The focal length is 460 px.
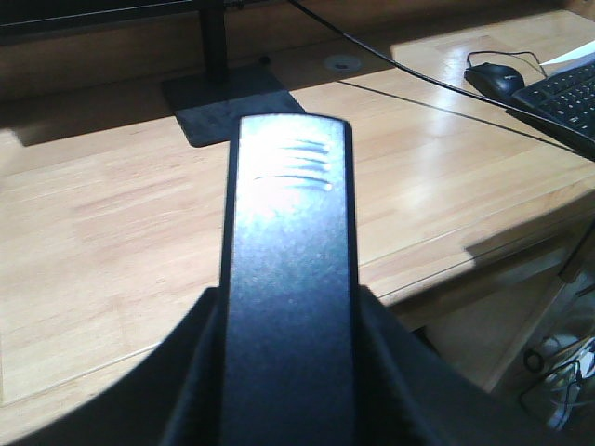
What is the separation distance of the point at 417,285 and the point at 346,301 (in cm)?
37.2

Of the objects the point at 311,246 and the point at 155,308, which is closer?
the point at 311,246

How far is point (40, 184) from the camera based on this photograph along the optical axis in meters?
0.54

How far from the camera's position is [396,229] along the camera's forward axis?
1.617 feet

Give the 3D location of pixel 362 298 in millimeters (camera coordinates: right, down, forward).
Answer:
(16, 22, 103)

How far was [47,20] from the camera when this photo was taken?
0.48 metres

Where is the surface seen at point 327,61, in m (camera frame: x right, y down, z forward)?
(0.067, -0.238, 0.790)

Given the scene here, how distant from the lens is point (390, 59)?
31.68 inches

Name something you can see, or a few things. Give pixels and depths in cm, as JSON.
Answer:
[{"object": "stapler", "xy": [289, 252], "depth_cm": 10.0}]

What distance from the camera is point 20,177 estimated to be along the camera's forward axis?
549mm

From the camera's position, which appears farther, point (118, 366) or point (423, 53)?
point (423, 53)

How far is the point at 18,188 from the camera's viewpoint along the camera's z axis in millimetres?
536

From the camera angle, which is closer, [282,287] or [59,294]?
[282,287]

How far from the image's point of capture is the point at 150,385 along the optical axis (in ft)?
0.23

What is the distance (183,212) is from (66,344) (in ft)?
0.57

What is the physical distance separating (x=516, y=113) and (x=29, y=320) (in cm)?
66.0

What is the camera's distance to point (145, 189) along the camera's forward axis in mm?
534

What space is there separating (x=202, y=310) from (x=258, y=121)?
0.157 ft
